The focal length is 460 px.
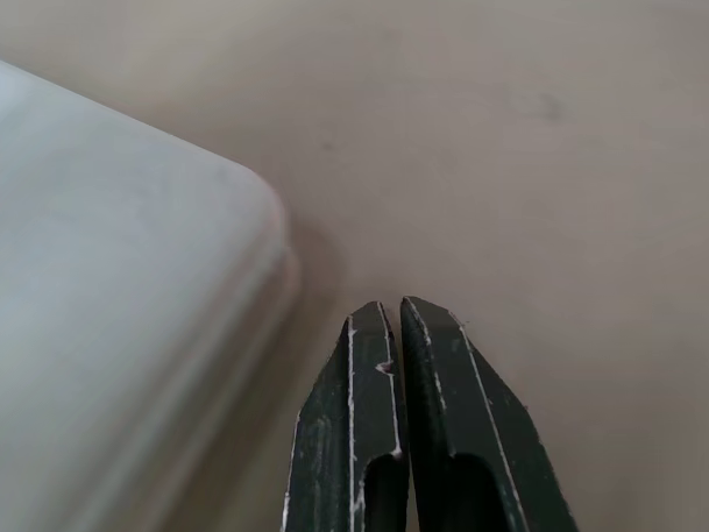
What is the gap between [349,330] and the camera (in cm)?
7.9

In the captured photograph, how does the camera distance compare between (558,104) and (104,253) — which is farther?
(558,104)

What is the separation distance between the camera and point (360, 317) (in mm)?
83

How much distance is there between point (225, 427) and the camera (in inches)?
3.39

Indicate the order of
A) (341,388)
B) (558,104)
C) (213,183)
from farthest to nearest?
(558,104)
(213,183)
(341,388)

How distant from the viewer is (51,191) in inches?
3.80

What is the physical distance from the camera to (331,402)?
2.62 inches

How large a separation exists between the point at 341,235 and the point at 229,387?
46 mm

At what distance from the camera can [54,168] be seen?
0.328 feet

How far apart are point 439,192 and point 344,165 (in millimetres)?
27

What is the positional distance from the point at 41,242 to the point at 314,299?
58mm

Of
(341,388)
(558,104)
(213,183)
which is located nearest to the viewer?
(341,388)

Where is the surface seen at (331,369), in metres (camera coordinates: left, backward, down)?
(0.004, -0.073, 0.016)

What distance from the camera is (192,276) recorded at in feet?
0.296

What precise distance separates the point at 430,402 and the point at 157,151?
0.081m

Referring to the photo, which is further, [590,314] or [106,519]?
[590,314]

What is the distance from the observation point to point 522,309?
0.105 meters

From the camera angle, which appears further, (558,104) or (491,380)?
(558,104)

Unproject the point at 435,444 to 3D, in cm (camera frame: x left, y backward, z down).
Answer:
(-1.1, -6.2, 2.4)

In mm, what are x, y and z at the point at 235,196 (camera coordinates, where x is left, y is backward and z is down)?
(26, -99, -15)

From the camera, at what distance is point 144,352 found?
0.082m

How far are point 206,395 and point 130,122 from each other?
0.068m
